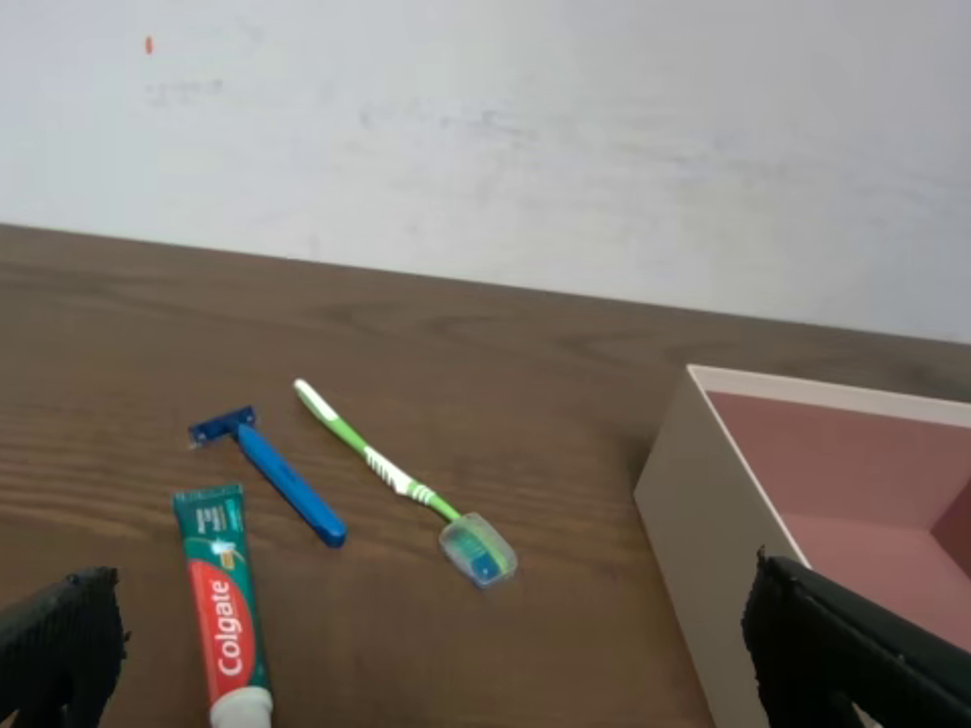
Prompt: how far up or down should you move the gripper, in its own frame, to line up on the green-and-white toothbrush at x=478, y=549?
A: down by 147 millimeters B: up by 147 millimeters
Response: A

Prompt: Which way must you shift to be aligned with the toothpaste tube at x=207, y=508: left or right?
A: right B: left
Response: B

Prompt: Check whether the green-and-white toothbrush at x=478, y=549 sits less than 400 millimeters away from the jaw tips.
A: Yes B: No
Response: A

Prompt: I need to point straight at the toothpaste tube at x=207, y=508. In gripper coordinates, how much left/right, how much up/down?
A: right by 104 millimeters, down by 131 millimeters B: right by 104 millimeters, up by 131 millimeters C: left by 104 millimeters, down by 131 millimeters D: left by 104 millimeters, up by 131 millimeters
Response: C

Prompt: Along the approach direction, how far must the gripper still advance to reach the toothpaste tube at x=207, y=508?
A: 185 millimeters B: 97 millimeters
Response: A

